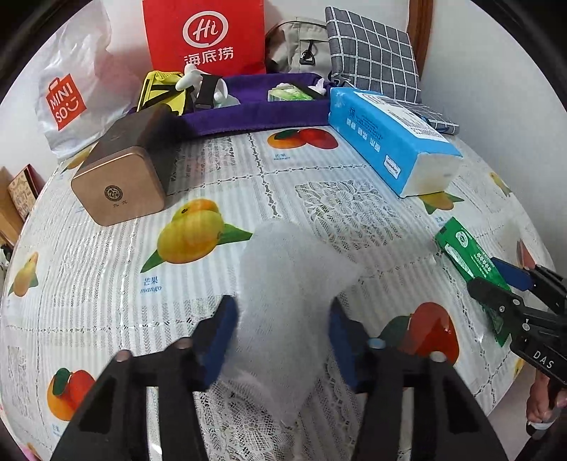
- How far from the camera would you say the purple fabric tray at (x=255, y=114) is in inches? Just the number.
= 8.8
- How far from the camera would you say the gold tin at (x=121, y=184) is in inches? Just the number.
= 5.2
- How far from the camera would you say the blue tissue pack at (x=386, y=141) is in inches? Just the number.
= 6.6
